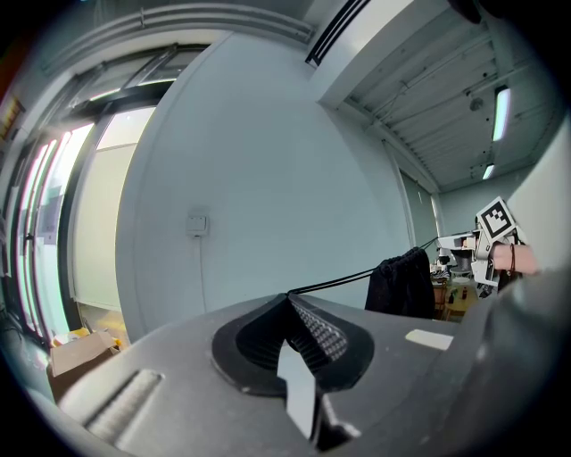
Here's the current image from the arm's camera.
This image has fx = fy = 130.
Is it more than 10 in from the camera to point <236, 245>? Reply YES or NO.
YES.
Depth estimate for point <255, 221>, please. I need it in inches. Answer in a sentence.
The depth is 23.2 in.
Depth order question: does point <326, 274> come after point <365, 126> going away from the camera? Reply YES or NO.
NO.
